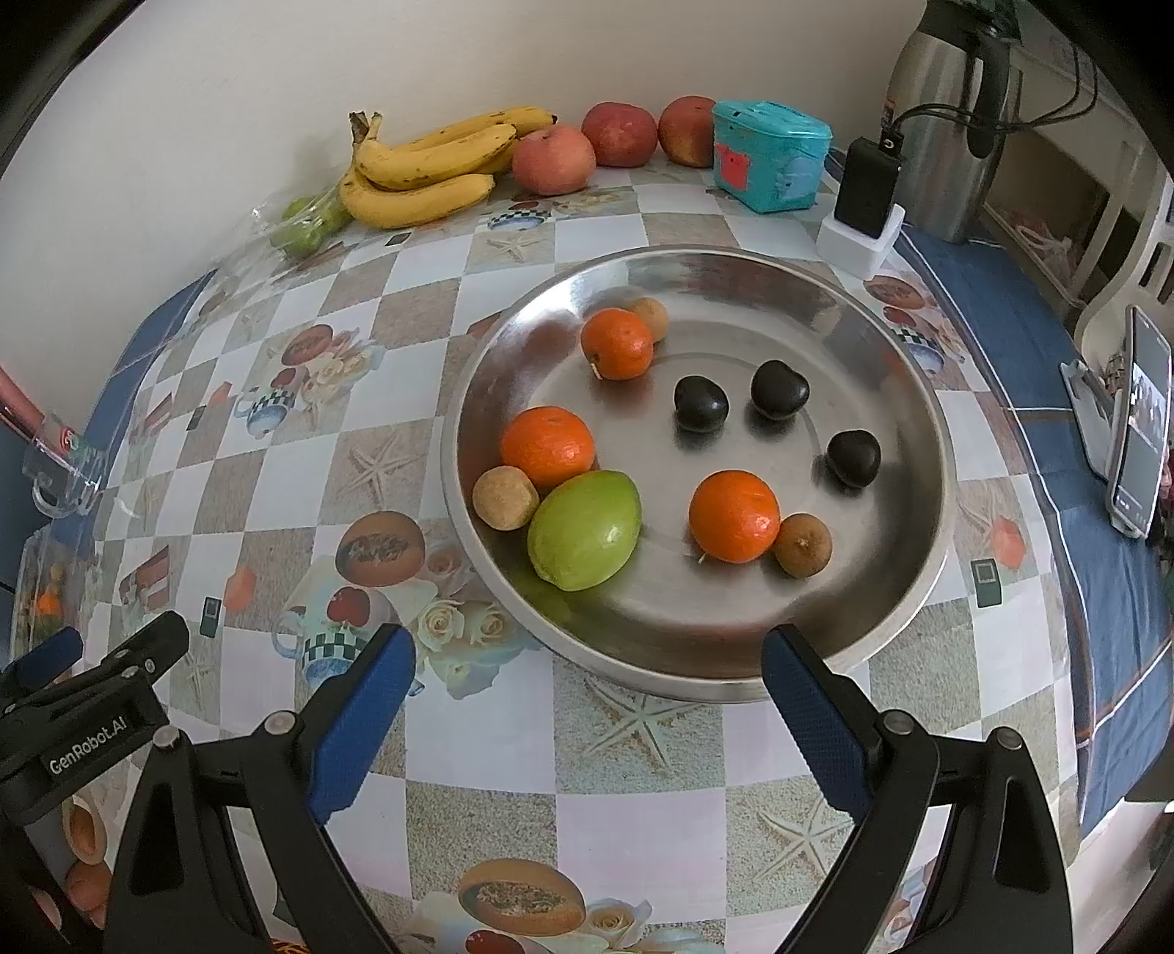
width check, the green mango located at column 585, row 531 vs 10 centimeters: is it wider Nope
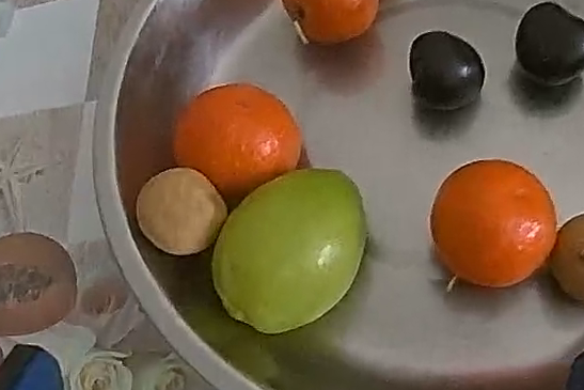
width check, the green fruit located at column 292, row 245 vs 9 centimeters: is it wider Nope
